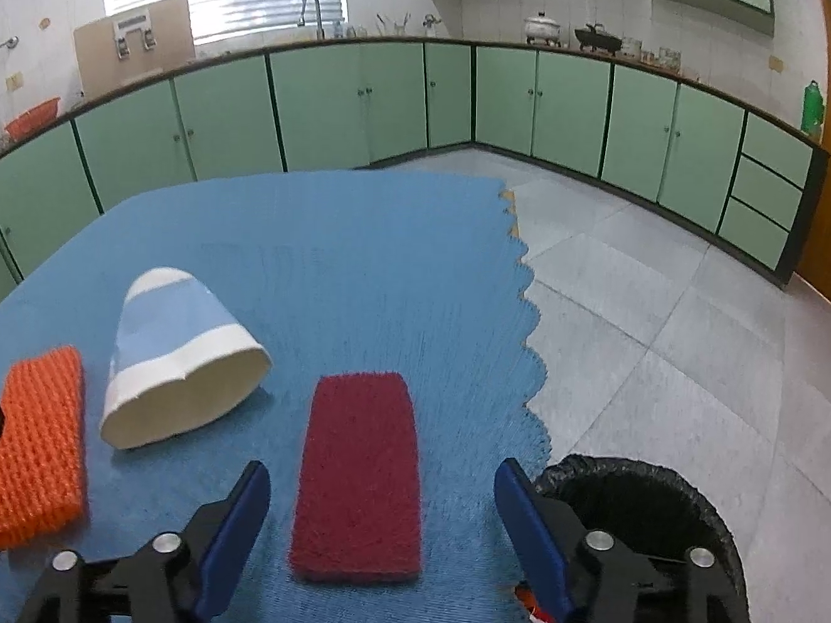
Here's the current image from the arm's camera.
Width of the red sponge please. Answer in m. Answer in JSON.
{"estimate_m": 0.039}
